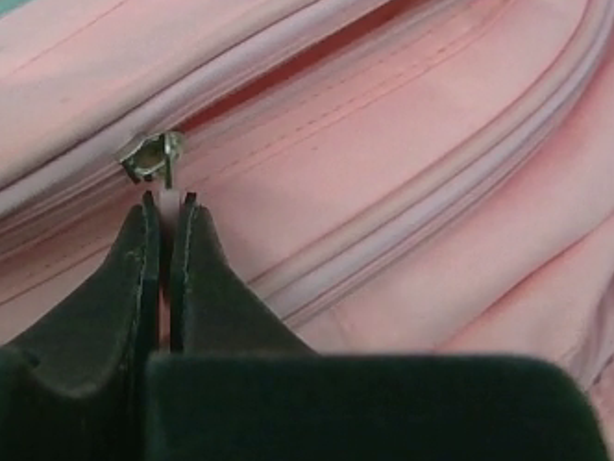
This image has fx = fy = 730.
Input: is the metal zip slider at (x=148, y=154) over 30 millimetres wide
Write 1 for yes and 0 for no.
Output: 0
